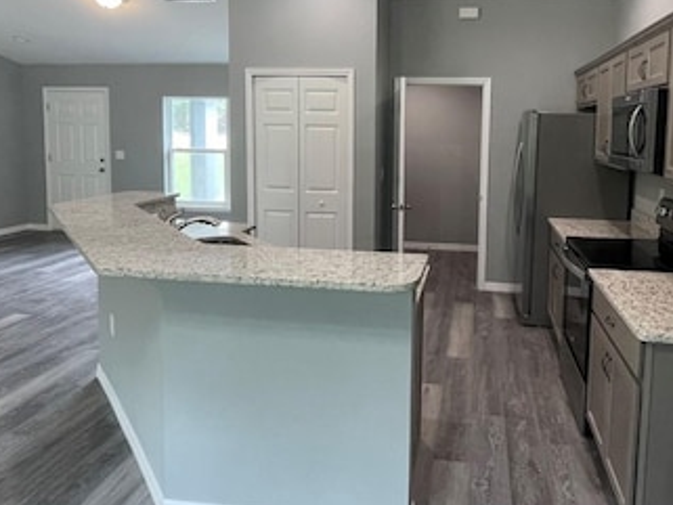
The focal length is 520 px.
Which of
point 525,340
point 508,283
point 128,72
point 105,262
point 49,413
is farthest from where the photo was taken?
point 128,72

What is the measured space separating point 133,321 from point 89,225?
50cm

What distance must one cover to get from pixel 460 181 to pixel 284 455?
4.96 metres

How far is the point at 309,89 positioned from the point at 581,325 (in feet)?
9.68

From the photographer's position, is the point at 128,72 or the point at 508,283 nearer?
the point at 508,283

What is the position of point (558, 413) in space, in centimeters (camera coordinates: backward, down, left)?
(-295, 88, -127)

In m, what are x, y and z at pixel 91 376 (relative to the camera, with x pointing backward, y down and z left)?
(-3.65, 0.72, 1.48)

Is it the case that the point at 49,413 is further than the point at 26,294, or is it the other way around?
the point at 26,294

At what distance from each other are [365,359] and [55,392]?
230 centimetres

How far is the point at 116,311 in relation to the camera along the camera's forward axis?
3.03 m

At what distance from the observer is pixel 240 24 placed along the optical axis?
4.45 m

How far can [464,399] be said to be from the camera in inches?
124

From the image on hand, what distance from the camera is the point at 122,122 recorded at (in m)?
7.80

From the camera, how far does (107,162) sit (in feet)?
26.2

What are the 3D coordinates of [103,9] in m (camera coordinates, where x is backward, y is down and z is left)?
(-5.69, -2.66, 2.46)

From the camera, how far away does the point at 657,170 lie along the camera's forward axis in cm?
245

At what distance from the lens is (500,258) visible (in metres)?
5.04

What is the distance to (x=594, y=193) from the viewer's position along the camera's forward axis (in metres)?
3.81

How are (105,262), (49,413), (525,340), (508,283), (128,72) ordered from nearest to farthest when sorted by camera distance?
(105,262) → (49,413) → (525,340) → (508,283) → (128,72)

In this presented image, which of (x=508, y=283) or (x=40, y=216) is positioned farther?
(x=40, y=216)

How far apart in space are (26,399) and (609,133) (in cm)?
388

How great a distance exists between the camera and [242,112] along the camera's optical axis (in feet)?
15.3

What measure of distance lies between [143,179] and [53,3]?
107 inches
